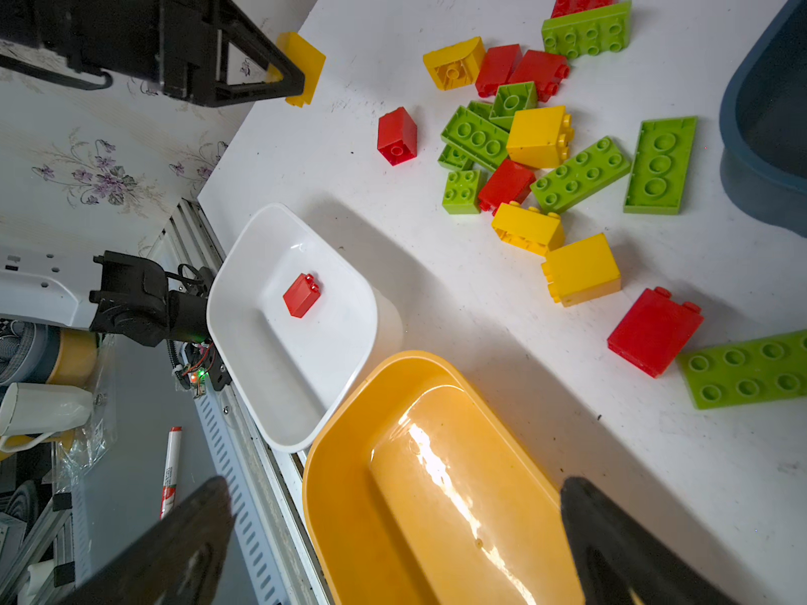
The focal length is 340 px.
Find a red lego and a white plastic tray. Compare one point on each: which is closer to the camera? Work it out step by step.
Red lego: pixel (657, 326), depth ≈ 19.9 cm
White plastic tray: pixel (297, 364), depth ≈ 39.3 cm
Depths: 19.9 < 39.3
Closer to the camera: red lego
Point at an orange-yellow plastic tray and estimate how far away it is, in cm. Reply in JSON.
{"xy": [432, 502], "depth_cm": 27.3}
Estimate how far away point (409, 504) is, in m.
0.283
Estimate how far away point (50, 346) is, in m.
0.640
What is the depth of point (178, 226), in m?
0.658
